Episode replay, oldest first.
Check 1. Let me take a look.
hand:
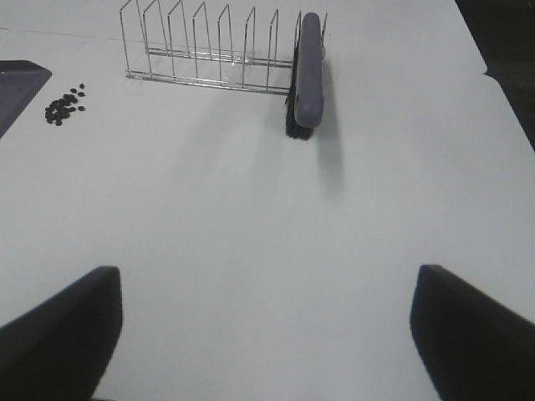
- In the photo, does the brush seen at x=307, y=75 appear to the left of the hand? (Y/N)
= N.
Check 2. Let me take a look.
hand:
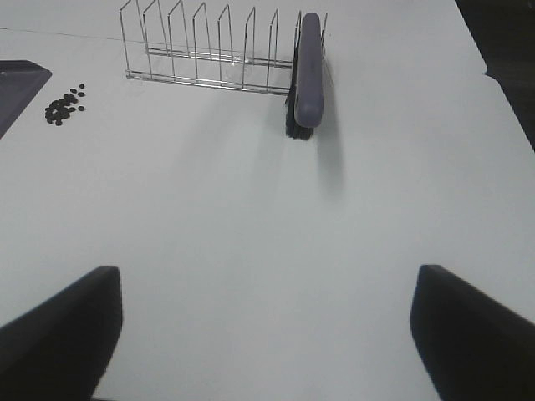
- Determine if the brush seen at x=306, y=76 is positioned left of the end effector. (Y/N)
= N.
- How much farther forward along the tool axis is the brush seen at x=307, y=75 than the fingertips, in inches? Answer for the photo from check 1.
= 13.7
